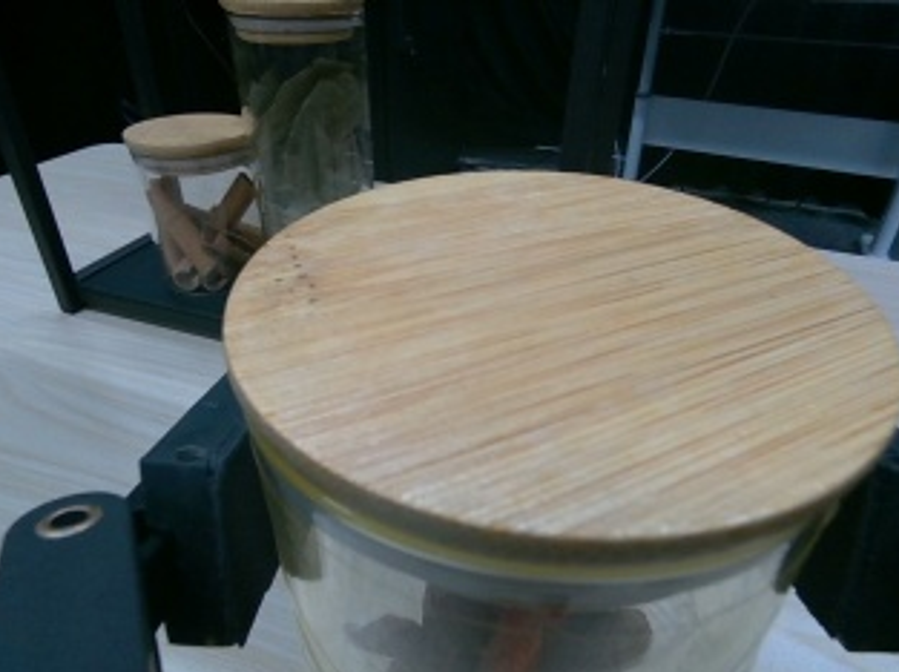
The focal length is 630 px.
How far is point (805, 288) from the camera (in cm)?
7.4
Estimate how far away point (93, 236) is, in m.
0.467
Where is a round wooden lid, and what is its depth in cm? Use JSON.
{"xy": [567, 377], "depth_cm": 6.0}
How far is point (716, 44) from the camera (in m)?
1.797
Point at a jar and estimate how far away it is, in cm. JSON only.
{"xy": [191, 150], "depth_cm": 31.2}
